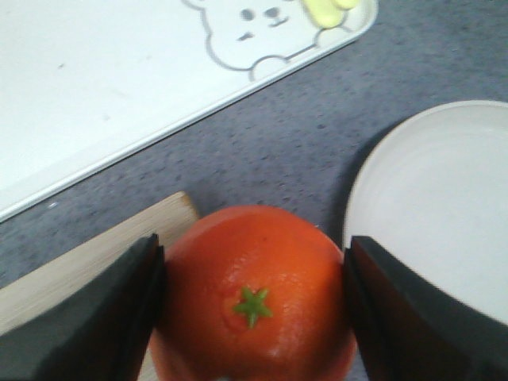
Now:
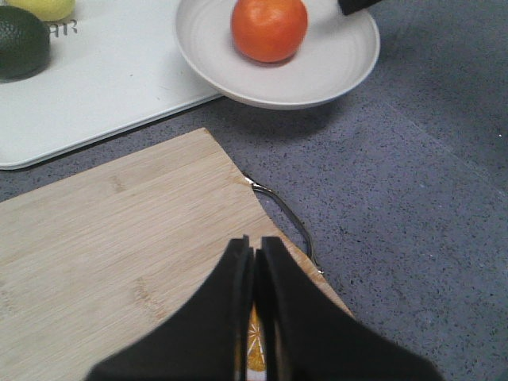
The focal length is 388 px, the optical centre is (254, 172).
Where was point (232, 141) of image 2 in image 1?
[231, 201]
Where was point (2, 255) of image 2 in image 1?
out of view
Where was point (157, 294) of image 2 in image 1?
out of view
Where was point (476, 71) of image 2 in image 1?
out of view
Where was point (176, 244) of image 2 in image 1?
out of view
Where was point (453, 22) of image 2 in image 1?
out of view
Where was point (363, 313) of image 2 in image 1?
out of view
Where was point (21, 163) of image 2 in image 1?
out of view
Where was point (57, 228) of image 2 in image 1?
out of view
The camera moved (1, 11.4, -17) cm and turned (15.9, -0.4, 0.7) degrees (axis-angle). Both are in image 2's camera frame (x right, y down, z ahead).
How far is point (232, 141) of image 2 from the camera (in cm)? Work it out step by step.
In image 1: (231, 201)
Lens distortion: small
With the camera's turn undone = (231, 201) rotated by (-15.9, 0.4, -0.7) degrees = (233, 315)
Parallax in y = 315 - 141 = 174 px
Pixels from centre = 315 - 172 = 143 px
Depth = (focal length * move down - pixels from centre * move ahead) / parallax = (388 * 11.4 - 143 * (-17)) / 174 = (4423.2 - (-2431)) / 174 = 6854.2 / 174 = 39.4 cm
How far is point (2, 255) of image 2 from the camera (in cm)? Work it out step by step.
In image 1: out of view, so can't triangulate
Depth by eye ≈ 28.0 cm
